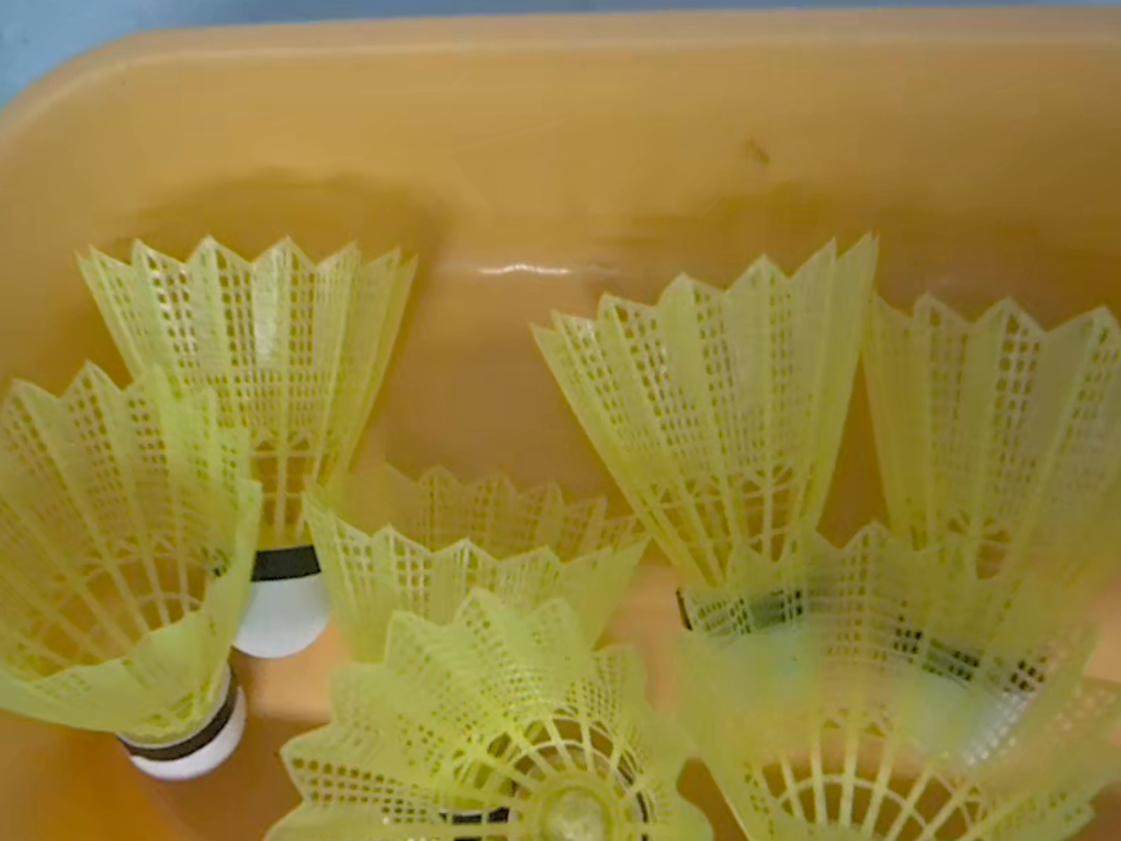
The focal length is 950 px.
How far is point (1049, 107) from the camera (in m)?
0.151
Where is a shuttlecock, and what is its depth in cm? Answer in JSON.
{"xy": [61, 547], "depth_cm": 16.8}
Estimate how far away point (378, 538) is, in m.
0.163
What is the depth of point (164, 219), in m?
0.184
